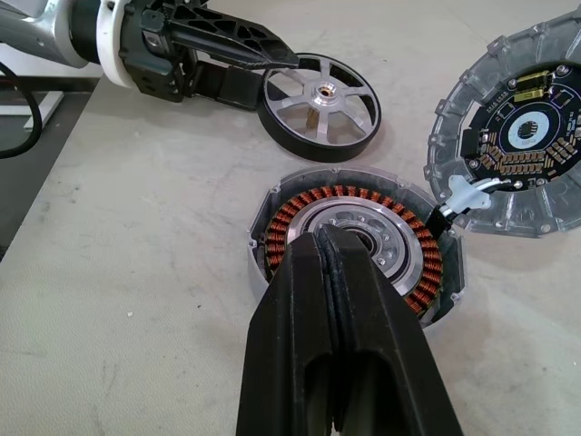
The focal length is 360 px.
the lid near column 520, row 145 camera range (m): 0.139
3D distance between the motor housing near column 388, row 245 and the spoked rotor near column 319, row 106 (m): 0.132
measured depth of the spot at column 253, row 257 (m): 0.138
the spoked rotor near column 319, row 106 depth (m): 0.245
